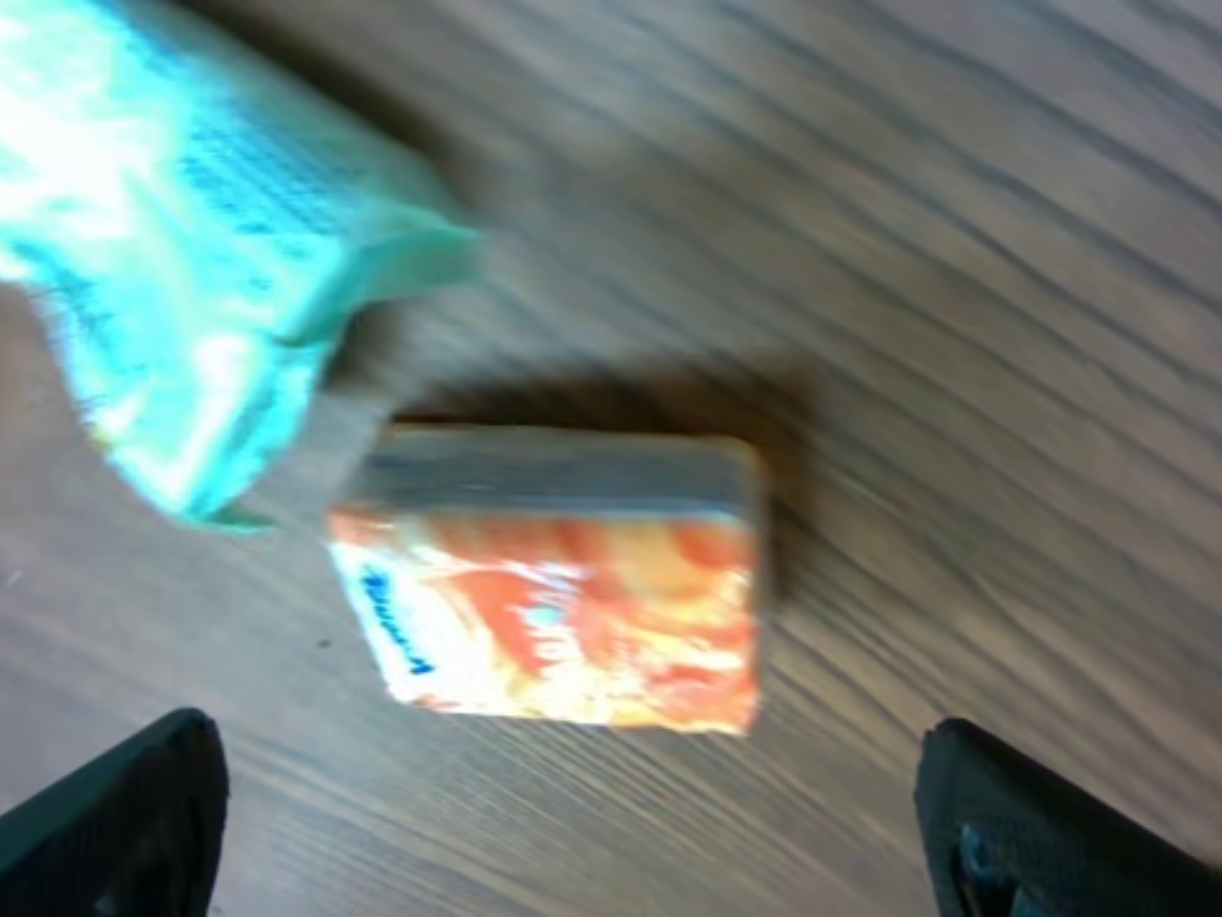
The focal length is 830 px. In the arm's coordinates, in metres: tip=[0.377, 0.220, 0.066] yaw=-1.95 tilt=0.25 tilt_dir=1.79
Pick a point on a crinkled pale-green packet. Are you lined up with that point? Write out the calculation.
Crinkled pale-green packet: pixel (57, 143)
Spot straight below the gripper: (649, 525)
Offset right in the picture ~ -0.088 m
Offset up in the picture ~ 0.055 m
Picture right, in the arm's axes = (cos(yaw), sin(yaw)) = (cos(-1.95), sin(-1.95)) = (-0.370, -0.929)
Picture up, in the arm's axes = (-sin(yaw), cos(yaw)) = (0.929, -0.370)
Move = offset right * picture right + offset up * picture up = -0.088 * (-0.370, -0.929) + 0.055 * (0.929, -0.370) = (0.084, 0.061) m
New position = tip + move = (0.377, 0.220) + (0.084, 0.061) = (0.461, 0.281) m
Distance to move = sqrt(0.084**2 + 0.061**2) = 0.104 m
Lined up (within 0.02 m)? 0.104 >= 0.02, so no
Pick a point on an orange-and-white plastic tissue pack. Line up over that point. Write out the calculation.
Orange-and-white plastic tissue pack: pixel (551, 548)
Spot straight below the gripper: (649, 525)
Offset right in the picture ~ -0.015 m
Offset up in the picture ~ -0.005 m
Picture right, in the arm's axes = (cos(yaw), sin(yaw)) = (cos(-1.95), sin(-1.95)) = (-0.370, -0.929)
Picture up, in the arm's axes = (-sin(yaw), cos(yaw)) = (0.929, -0.370)
Move = offset right * picture right + offset up * picture up = -0.015 * (-0.370, -0.929) + (-0.005) * (0.929, -0.370) = (0.001, 0.016) m
New position = tip + move = (0.377, 0.220) + (0.001, 0.016) = (0.378, 0.236) m
Distance to move = sqrt(0.001**2 + 0.016**2) = 0.016 m
Lined up already (within 0.02 m)? 0.016 < 0.02, so yes
